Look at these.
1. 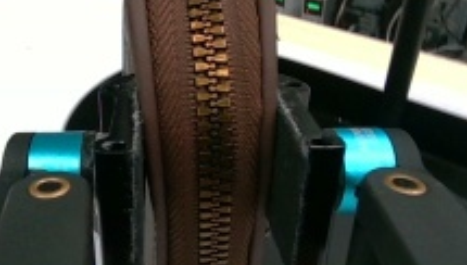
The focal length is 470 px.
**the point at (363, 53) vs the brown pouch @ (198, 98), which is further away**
The point at (363, 53) lies farther out.

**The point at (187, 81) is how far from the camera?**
3.7 in, roughly.

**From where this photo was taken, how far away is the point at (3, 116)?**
12.2 in or so.

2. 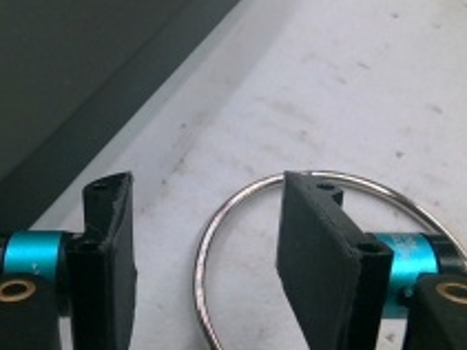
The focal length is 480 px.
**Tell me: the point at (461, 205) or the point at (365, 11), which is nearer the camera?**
Looks like the point at (461, 205).

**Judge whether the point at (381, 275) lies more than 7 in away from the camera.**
no

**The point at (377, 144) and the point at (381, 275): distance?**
Around 4.4 in.

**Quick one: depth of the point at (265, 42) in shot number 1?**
3.9 in.

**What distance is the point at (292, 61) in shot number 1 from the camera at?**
Somewhere near 11.6 in.

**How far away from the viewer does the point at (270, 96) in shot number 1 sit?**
About 3.9 in from the camera.

